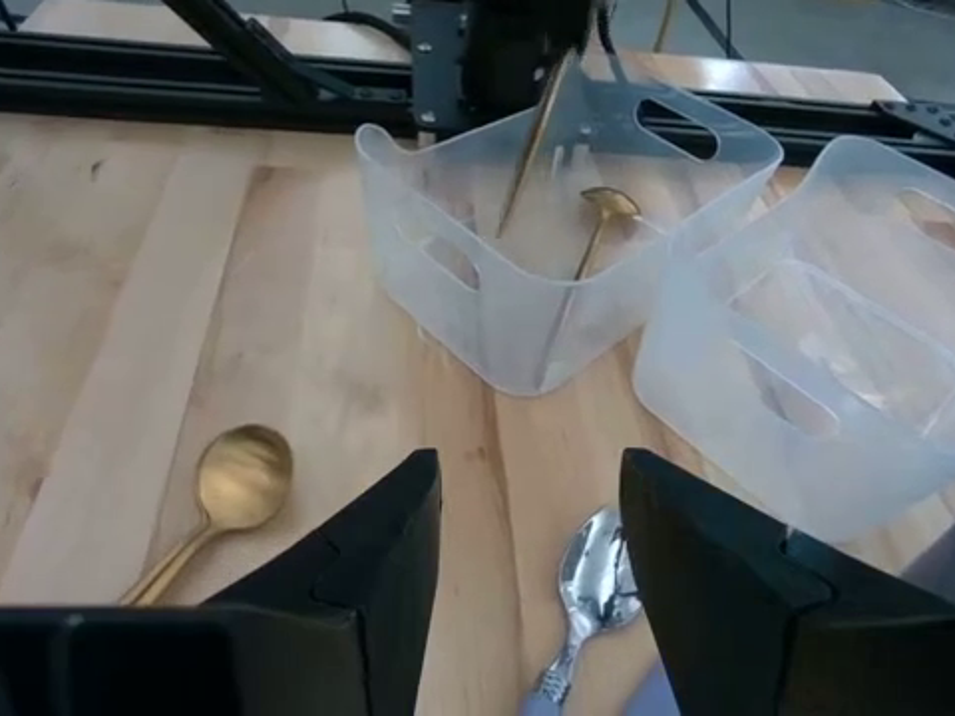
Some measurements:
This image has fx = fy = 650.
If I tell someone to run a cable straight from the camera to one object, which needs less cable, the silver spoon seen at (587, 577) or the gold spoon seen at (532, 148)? the silver spoon
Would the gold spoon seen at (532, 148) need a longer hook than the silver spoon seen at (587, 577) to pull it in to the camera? yes
